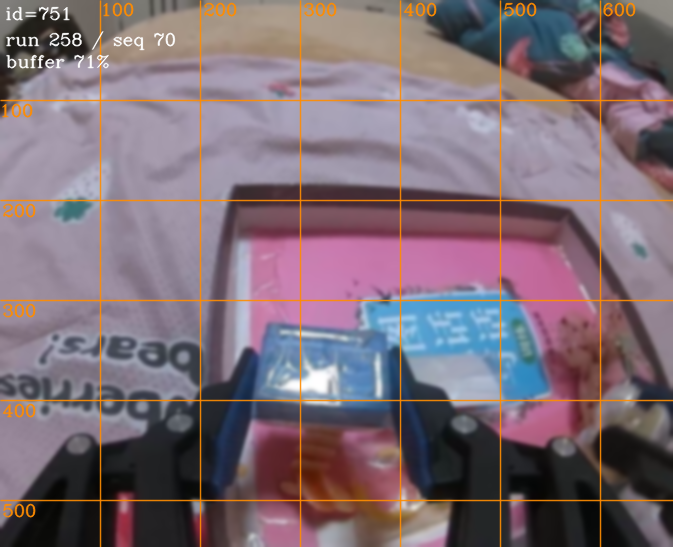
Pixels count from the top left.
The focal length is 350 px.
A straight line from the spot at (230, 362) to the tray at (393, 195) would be 0.158 metres long.
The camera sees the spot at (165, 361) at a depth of 0.165 metres.
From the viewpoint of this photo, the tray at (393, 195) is 0.244 metres away.
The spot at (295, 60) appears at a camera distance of 0.496 metres.
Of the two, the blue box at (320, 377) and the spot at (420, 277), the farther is the spot at (420, 277).
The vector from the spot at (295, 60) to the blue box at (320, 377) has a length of 0.554 metres.
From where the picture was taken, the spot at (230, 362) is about 0.167 metres away.
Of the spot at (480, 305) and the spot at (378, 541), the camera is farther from the spot at (480, 305).
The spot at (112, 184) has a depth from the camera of 0.239 metres.
